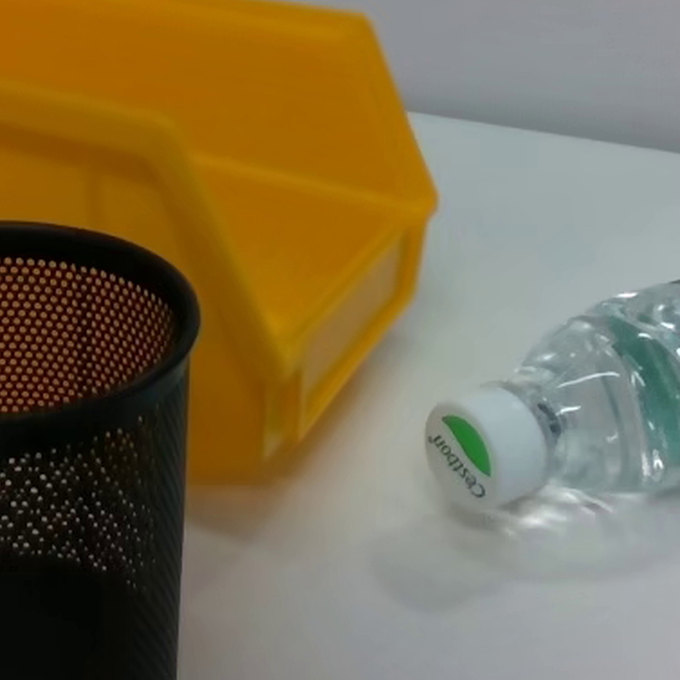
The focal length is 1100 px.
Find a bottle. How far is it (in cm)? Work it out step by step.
Pixel: (675, 379)
Edges: (612, 298), (664, 490)
Size in pixels = √((664 − 612)² + (490 − 298)²) = 199 px
Actual size ≈ 6.0 cm
Distance from the camera = focal length × actual size / size in pixels = 1100 × 6.0 / 199 = 33.2 cm
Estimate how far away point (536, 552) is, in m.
0.320
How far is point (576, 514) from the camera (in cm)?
33.8
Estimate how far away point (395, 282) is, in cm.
38.2
